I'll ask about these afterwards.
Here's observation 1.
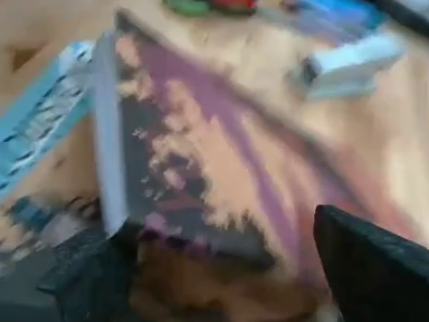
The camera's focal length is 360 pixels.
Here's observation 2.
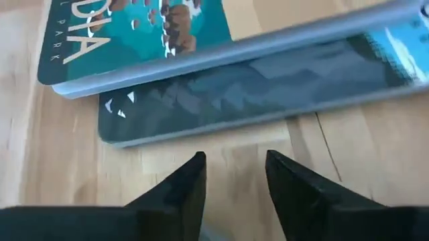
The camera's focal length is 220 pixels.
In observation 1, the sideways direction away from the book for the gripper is right.
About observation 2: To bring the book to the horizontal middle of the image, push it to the left.
